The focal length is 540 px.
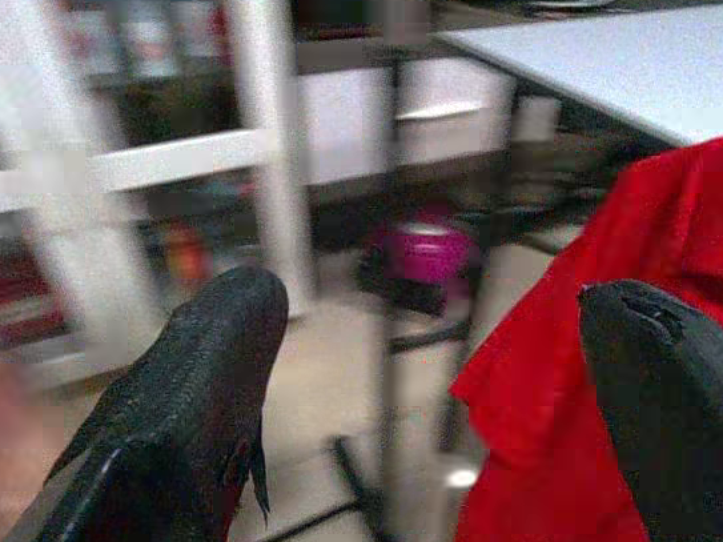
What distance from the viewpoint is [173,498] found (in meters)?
0.063

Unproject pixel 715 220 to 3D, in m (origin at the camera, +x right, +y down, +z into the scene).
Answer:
(0.178, -0.025, 0.262)

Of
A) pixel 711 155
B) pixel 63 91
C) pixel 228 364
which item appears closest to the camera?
pixel 228 364

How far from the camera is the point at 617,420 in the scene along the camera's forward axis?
0.086 meters

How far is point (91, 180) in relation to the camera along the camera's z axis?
832mm

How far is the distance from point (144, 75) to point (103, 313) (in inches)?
16.45

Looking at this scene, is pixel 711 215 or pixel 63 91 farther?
pixel 63 91

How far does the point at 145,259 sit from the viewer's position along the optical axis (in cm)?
96.0

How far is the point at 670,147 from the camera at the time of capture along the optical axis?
330 millimetres

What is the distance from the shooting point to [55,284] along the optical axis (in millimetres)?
971

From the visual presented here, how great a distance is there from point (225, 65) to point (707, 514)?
88.9 centimetres

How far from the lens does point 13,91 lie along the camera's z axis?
737mm

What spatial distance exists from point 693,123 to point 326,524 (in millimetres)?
764

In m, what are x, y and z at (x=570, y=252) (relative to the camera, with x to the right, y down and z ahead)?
(0.150, -0.013, 0.382)

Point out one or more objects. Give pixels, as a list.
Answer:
- garment (543,364)

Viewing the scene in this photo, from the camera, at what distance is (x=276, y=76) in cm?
85.1

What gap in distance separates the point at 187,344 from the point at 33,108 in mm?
842

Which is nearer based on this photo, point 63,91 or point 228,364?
point 228,364
